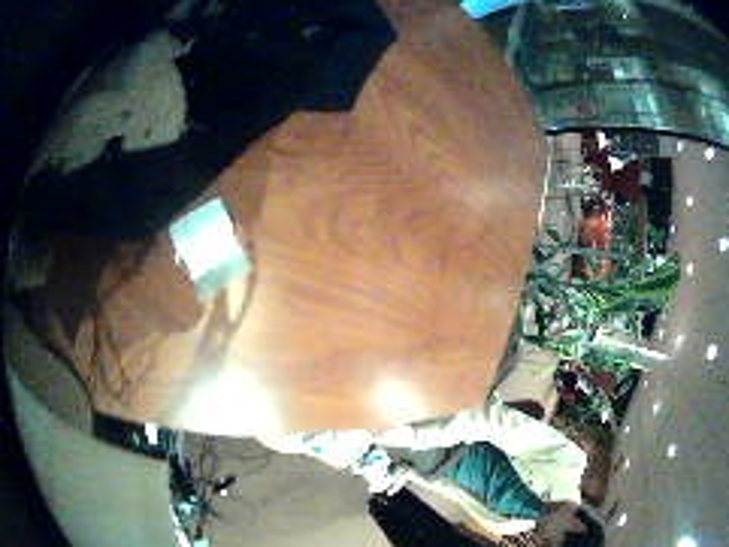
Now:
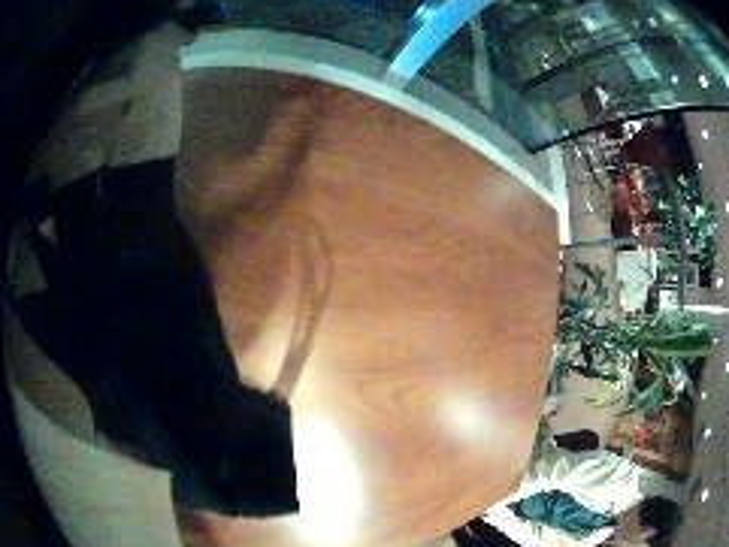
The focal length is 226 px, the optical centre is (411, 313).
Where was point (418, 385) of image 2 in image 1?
[432, 140]
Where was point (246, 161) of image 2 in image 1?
out of view
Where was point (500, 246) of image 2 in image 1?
[509, 115]
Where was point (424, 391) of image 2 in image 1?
[435, 151]
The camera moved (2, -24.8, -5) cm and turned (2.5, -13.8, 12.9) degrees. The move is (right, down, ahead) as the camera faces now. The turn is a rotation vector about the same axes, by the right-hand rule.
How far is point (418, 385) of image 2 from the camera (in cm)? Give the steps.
In image 1: (432, 140)
Lens distortion: too large to triangulate
Depth ≈ 24.2 cm
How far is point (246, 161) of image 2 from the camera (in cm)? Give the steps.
In image 1: out of view, so can't triangulate
Depth ≈ 14.2 cm
